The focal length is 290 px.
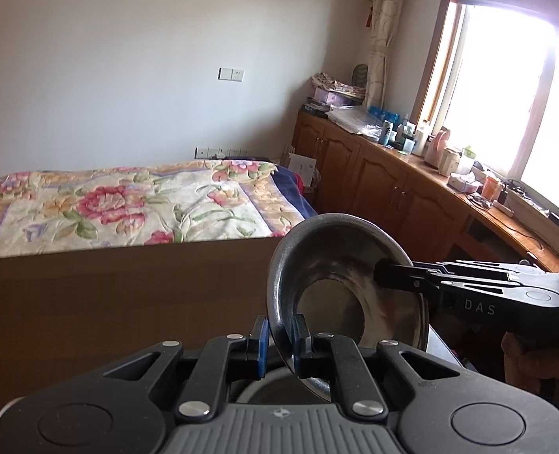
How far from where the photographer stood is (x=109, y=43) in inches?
53.26

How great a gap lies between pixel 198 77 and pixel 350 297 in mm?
1966

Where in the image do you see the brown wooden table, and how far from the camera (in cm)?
[102, 296], 29.9 cm

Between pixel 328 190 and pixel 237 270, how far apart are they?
162.2 cm

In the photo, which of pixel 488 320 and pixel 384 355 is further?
pixel 488 320

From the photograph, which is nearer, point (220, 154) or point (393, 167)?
point (393, 167)

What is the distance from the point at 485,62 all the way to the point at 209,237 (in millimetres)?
1875

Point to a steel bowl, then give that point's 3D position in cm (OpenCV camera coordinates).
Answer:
(343,292), at (4.7, 4.8, 21.3)

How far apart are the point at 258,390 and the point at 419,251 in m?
1.279

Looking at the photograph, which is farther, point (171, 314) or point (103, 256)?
point (103, 256)

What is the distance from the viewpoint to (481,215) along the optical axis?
40.07 inches

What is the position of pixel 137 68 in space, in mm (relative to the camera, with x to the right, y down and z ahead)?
(-904, -1041, 1541)

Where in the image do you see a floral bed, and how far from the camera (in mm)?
(142, 206), 977 mm

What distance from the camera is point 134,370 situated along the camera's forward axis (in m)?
0.077

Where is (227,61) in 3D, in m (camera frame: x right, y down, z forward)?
(-0.351, -1.139, 1.771)

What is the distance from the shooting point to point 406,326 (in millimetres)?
193

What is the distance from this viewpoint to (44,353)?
21.1cm

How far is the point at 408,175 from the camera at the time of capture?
135.8cm

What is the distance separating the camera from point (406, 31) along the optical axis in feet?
5.231

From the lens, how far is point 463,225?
1.093 m
